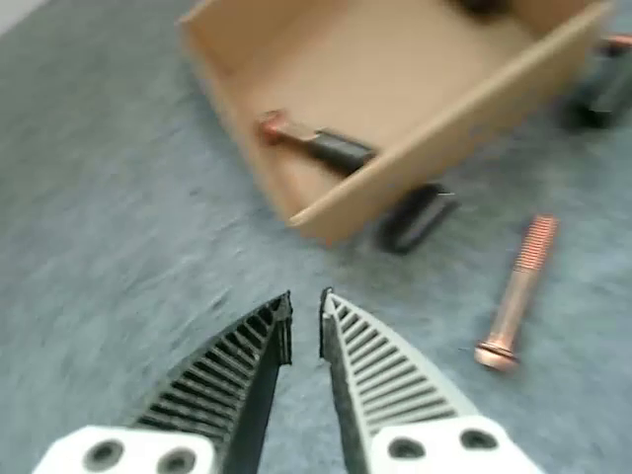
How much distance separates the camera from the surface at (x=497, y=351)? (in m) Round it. roughly 0.20m
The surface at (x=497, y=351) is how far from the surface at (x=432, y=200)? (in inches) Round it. roughly 3in
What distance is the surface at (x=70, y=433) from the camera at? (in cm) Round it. roughly 29cm
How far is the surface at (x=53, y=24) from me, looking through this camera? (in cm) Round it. roughly 38cm
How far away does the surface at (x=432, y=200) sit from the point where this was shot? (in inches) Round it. roughly 9in
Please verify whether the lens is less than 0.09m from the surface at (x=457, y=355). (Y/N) N
